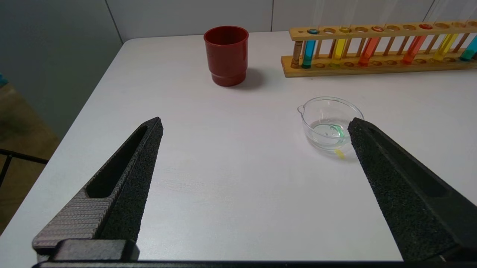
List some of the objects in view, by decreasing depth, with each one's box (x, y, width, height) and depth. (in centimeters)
wooden test tube rack: [281, 21, 196, 56], 49.6 cm
test tube: [358, 0, 39, 66], 45.5 cm
test tube: [301, 0, 23, 68], 45.5 cm
test tube: [402, 0, 46, 64], 44.2 cm
test tube: [433, 0, 44, 61], 44.2 cm
test tube: [331, 0, 26, 67], 43.9 cm
red plastic cup: [204, 26, 45, 60], 40.8 cm
clear glass bowl: [297, 96, 67, 62], 39.5 cm

